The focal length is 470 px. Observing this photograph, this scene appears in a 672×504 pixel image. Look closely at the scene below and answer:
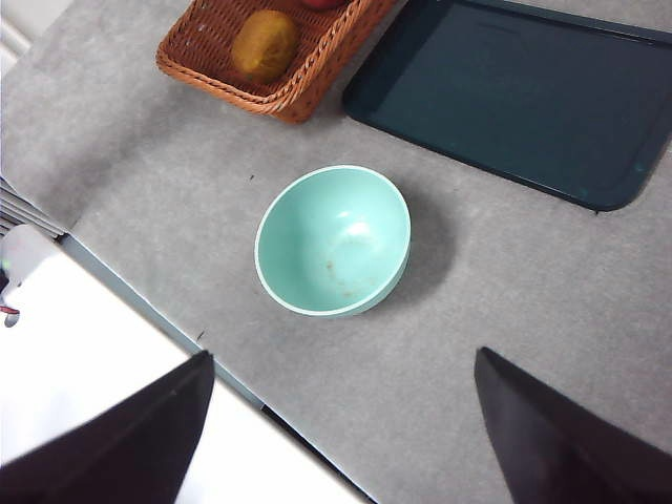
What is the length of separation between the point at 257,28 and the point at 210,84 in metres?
0.07

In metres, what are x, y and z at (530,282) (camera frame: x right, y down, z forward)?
(0.133, 0.023, 0.340)

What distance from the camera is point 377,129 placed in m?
0.44

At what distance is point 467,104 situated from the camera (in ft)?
1.35

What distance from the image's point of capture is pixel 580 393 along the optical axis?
0.30 meters

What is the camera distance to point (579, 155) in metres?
0.36

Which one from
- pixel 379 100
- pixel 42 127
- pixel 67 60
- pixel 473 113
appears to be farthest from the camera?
pixel 67 60

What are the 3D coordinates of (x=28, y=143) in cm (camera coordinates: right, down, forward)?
(-39.9, -13.6, 60.0)

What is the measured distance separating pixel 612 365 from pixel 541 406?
0.26 m

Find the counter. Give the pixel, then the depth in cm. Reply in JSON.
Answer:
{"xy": [546, 273], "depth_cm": 33.9}

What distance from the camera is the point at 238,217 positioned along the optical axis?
448 mm

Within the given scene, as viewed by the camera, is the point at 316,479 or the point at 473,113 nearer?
the point at 316,479

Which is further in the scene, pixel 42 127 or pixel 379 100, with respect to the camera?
pixel 42 127

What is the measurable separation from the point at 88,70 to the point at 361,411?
56.9 centimetres

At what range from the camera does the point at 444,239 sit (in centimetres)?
37.4

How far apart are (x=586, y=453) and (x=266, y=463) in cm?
31.5

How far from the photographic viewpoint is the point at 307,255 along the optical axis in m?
0.40

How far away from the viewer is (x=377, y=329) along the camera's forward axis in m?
0.36
